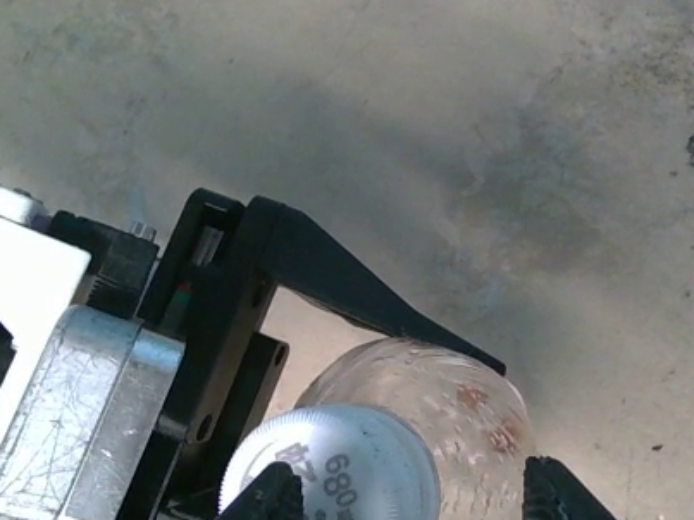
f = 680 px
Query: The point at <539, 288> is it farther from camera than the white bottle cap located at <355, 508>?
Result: Yes.
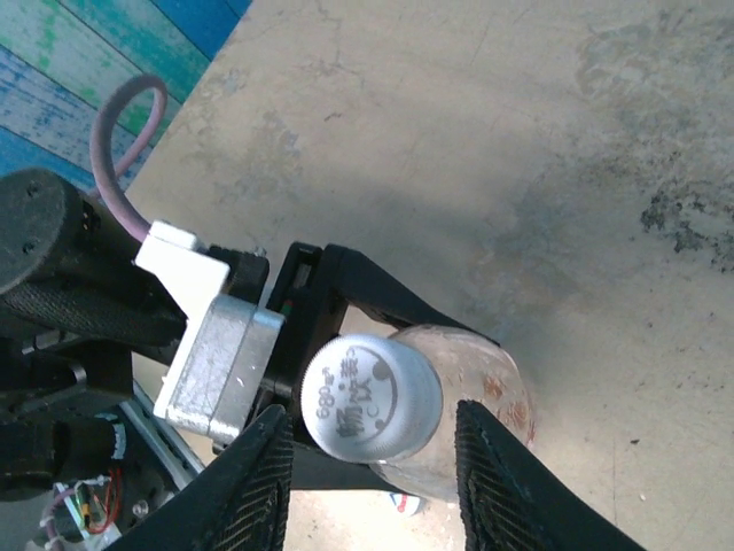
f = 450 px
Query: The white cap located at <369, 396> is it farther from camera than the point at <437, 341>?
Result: No.
